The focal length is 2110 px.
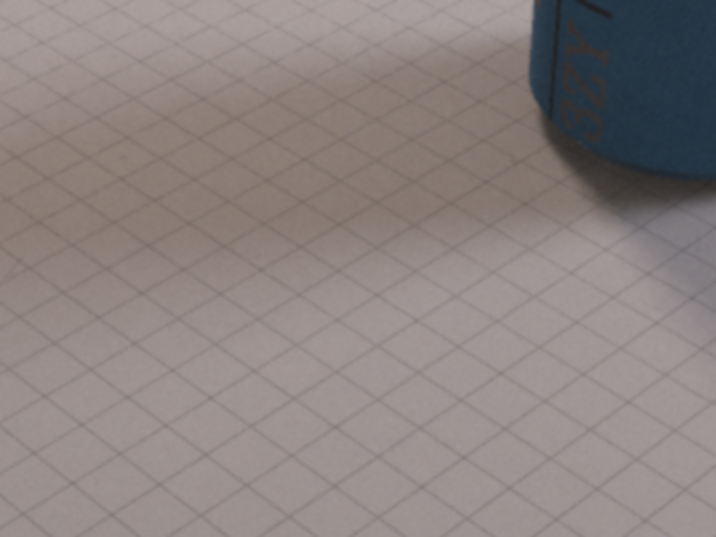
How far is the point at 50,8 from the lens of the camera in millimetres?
487

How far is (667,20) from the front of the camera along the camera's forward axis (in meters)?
0.41

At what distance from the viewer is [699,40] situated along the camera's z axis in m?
0.41

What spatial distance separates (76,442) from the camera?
37.1 centimetres

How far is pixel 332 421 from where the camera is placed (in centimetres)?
37.6
